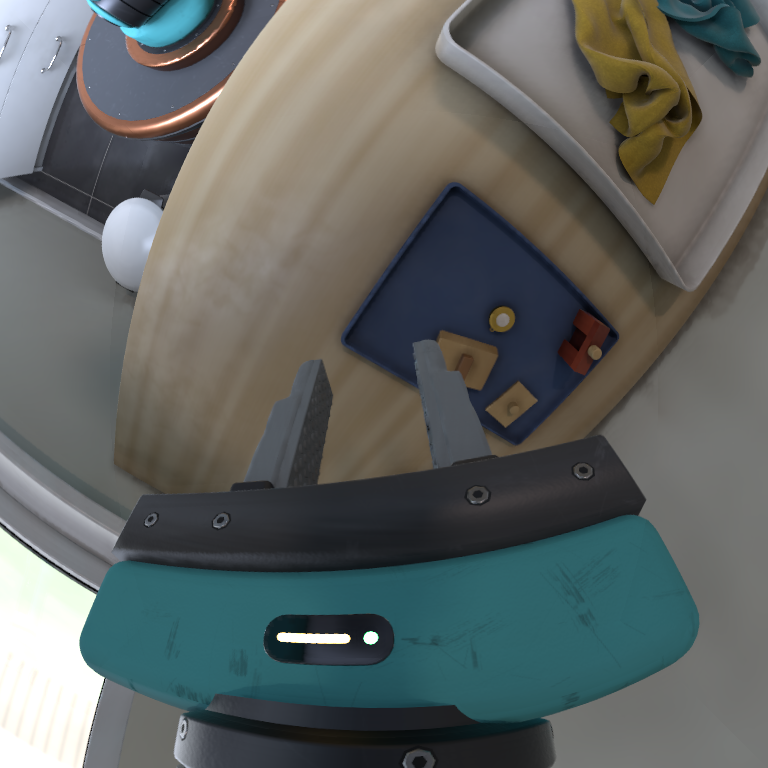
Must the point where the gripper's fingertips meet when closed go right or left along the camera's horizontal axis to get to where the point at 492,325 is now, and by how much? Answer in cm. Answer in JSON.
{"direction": "right", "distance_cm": 11.4}

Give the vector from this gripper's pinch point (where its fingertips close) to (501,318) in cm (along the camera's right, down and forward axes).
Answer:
(12.2, -5.9, 17.7)

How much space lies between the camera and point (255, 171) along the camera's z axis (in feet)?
0.860

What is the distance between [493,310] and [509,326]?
0.080 feet

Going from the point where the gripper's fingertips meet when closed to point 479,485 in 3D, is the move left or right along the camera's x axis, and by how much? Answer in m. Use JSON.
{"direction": "right", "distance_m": 0.023}

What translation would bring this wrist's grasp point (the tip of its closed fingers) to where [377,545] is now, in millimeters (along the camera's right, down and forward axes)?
(4, 33, -99)

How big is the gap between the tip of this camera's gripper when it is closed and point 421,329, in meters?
0.203

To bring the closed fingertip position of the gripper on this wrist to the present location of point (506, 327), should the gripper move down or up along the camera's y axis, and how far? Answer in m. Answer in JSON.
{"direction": "up", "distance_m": 0.051}

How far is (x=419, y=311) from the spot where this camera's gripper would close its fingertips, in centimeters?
19.7

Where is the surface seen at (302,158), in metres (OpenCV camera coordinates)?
(-0.072, -0.200, 0.259)

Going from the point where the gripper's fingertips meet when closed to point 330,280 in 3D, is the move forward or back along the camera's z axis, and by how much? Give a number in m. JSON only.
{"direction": "forward", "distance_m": 0.168}

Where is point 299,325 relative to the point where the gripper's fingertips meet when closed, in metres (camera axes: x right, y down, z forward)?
(-0.080, -0.053, 0.192)

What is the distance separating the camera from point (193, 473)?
458 millimetres

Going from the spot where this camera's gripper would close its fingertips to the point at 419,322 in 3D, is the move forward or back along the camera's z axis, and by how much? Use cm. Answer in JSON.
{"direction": "forward", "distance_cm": 18.8}

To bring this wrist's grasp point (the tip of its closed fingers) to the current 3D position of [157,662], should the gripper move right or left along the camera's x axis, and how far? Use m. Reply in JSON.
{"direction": "left", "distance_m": 0.031}

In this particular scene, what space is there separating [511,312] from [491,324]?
0.078 feet

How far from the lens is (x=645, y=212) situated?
0.885 feet

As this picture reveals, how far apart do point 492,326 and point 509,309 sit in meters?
0.025

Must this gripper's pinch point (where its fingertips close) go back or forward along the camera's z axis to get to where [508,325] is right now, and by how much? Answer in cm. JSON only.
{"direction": "forward", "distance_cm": 18.1}

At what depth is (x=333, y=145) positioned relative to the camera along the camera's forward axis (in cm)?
25.4
